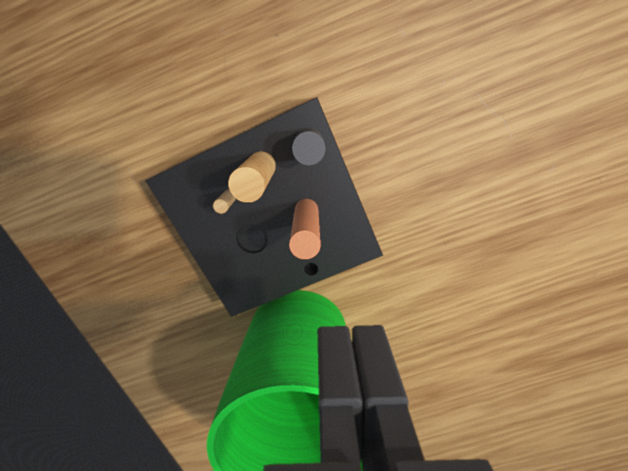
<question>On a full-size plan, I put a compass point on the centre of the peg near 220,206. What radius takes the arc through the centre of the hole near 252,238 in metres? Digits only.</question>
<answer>0.028</answer>
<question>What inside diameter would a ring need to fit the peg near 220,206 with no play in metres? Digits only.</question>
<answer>0.007</answer>
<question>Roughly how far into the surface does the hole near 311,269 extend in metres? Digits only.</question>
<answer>0.011</answer>
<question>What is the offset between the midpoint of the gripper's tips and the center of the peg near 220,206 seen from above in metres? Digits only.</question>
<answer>0.064</answer>
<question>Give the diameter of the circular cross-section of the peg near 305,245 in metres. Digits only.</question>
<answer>0.013</answer>
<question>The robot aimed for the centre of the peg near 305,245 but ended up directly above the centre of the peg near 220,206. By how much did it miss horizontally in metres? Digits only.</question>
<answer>0.043</answer>
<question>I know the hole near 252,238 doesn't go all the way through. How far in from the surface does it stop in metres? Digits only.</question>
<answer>0.004</answer>
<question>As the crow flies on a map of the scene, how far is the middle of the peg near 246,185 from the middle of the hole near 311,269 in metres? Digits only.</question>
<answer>0.068</answer>
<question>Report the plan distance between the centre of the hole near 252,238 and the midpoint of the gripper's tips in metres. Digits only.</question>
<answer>0.047</answer>
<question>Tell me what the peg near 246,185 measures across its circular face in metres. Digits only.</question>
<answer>0.015</answer>
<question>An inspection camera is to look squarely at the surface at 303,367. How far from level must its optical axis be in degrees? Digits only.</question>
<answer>2</answer>
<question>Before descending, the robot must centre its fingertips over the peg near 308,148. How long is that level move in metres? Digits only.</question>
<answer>0.057</answer>
